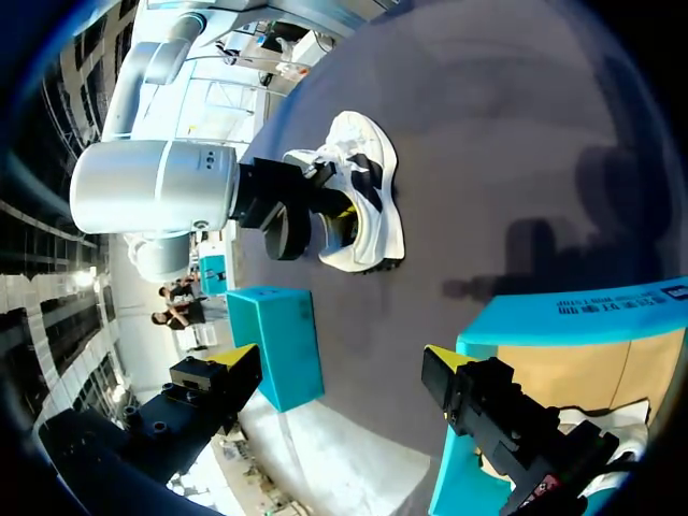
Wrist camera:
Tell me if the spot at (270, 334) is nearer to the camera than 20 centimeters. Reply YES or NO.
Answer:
NO
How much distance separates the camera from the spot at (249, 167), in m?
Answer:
0.22 meters
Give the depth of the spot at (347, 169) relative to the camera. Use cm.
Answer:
31 centimeters
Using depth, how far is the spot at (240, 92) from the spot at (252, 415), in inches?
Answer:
293 inches
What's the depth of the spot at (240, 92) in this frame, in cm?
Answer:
247 centimeters
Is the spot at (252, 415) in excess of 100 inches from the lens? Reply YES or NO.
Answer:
YES
